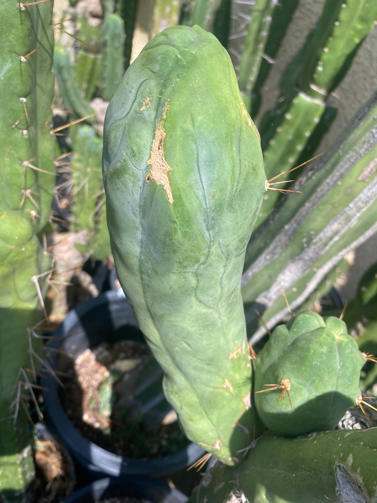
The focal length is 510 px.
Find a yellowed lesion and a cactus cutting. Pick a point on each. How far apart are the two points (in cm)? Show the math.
Yellowed lesion: pixel (159, 163), depth ≈ 20.6 cm
Cactus cutting: pixel (187, 226), depth ≈ 21.5 cm
Offset in the image plane ≈ 2.7 cm
Depth offset = 21.5 − 20.6 = 0.9 cm
Straight-line distance = √(offset in the image plane² + depth offset²) = √(2.7² + 0.9²) = 2.8 cm
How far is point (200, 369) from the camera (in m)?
0.27
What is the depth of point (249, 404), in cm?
29.5
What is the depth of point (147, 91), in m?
0.21
